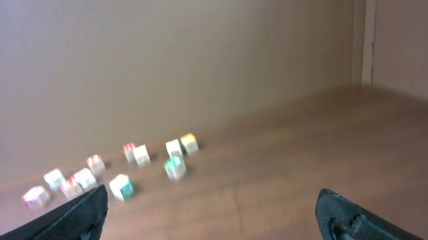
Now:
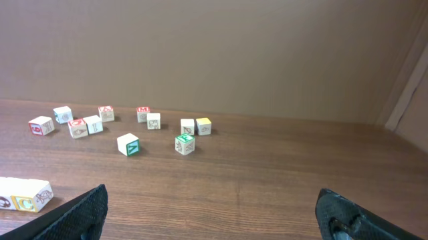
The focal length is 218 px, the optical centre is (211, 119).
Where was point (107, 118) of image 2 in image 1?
[97, 168]
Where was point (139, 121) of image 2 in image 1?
[129, 160]
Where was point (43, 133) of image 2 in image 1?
[39, 204]
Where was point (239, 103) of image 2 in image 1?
[218, 109]
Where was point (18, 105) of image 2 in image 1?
[10, 185]
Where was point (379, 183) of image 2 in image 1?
[368, 141]
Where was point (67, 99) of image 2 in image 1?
[53, 162]
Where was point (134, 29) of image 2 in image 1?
[95, 77]
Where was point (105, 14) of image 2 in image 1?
[63, 72]
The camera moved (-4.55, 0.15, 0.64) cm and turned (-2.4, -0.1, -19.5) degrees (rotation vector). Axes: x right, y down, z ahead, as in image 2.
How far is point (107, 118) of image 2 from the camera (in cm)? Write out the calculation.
In image 1: (97, 168)
Lens distortion: small
With the camera's turn undone = (97, 168) rotated by (2.4, 0.1, 19.5) degrees = (90, 118)
Parallax in x = 90 - 107 = -17 px
Pixels from centre = 90 - 211 = -121 px
Depth = (focal length * move right - pixels from centre * move ahead) / parallax = (218 * (-4.55) - (-121) * 0.64) / (-17) = (-991.9 - (-77.44)) / (-17) = -914.46 / (-17) = 53.8 cm
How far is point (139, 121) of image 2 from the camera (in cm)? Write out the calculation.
In image 1: (129, 160)
Lens distortion: small
With the camera's turn undone = (129, 160) rotated by (2.4, 0.1, 19.5) degrees = (122, 121)
Parallax in x = 122 - 139 = -17 px
Pixels from centre = 122 - 211 = -89 px
Depth = (focal length * move right - pixels from centre * move ahead) / parallax = (218 * (-4.55) - (-89) * 0.64) / (-17) = (-991.9 - (-56.96)) / (-17) = -934.94 / (-17) = 55.0 cm
